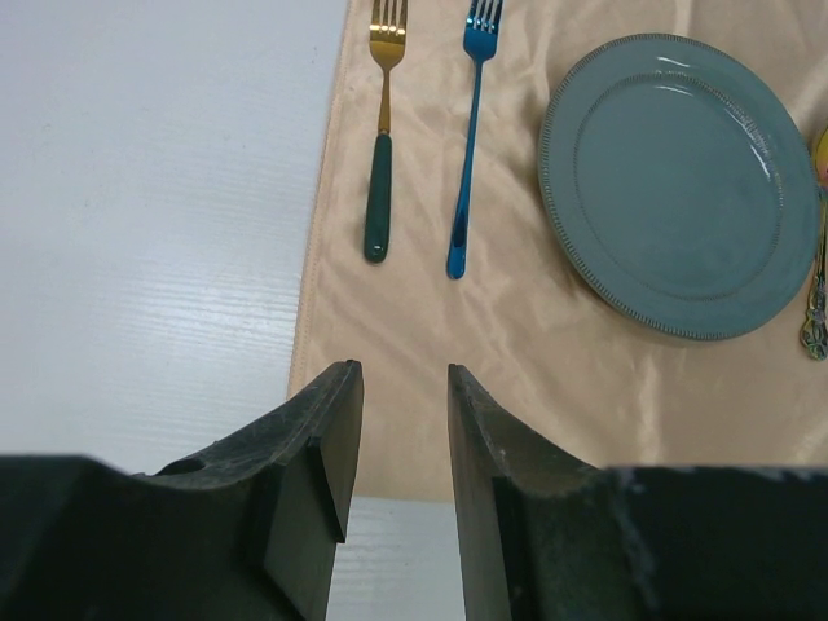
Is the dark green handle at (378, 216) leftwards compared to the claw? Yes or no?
yes
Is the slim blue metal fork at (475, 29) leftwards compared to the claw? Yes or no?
no
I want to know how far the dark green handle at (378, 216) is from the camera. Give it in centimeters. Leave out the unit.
30.5
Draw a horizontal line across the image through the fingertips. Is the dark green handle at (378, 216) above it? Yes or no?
yes
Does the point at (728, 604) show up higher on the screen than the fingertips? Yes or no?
no
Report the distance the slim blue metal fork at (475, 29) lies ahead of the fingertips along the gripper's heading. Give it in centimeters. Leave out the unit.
28.8
